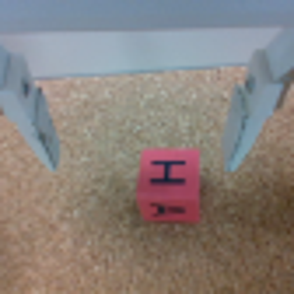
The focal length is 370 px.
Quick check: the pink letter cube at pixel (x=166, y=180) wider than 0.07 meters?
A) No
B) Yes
A
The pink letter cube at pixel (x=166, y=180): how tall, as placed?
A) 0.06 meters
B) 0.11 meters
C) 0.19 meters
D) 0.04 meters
D
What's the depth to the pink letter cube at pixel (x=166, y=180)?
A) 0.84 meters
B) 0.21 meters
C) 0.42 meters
B
